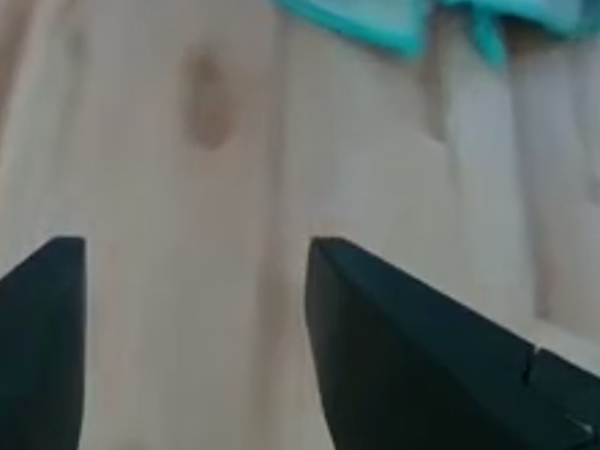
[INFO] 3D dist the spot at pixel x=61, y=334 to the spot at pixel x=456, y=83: 13 inches.
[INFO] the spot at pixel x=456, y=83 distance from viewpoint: 15 inches.
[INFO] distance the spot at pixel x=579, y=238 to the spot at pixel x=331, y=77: 6 inches.
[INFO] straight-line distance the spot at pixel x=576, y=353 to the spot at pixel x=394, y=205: 4 inches.
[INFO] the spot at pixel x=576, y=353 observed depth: 15 inches.
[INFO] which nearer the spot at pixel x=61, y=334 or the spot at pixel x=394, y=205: The spot at pixel x=61, y=334.
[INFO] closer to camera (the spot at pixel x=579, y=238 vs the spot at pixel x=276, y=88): The spot at pixel x=276, y=88.
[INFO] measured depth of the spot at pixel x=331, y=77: 13 inches.
